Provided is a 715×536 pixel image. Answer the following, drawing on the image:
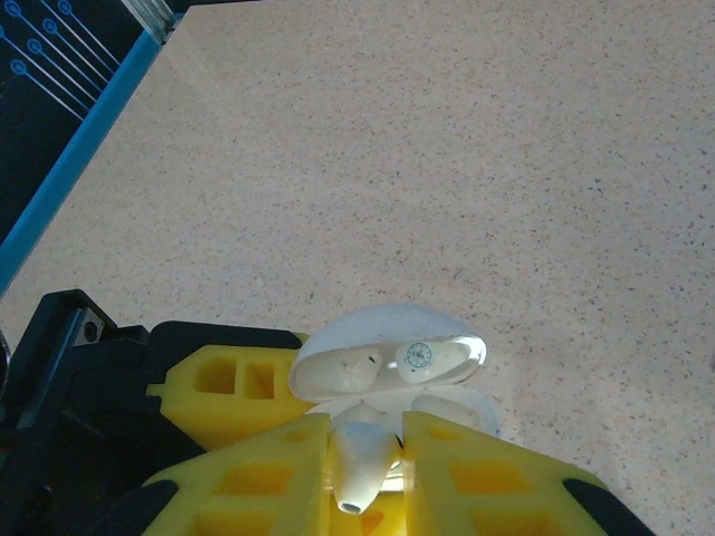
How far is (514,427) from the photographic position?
0.297 meters

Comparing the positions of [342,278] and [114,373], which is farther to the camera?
[342,278]

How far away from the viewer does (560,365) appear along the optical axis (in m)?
0.305

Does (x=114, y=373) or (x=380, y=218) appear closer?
(x=114, y=373)

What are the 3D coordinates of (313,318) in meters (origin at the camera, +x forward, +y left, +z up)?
(0.379, 0.040, -0.040)

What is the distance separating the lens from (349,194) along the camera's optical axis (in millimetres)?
424

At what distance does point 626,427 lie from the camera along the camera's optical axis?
27.8 cm

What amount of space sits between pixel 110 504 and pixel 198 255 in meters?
0.366

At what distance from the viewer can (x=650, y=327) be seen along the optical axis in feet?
0.975

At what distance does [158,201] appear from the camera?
50.6 cm

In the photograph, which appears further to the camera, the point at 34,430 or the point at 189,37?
the point at 189,37

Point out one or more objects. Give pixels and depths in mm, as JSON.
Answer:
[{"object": "earbud", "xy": [360, 475], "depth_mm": 84}]

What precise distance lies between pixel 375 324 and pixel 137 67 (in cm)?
76.6

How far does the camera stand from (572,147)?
373 mm

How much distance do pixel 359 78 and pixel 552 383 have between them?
37.4cm

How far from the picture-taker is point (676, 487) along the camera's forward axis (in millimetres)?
258

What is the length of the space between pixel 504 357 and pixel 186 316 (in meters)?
0.293

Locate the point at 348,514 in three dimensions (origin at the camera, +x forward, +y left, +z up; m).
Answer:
(0.094, 0.002, -0.052)
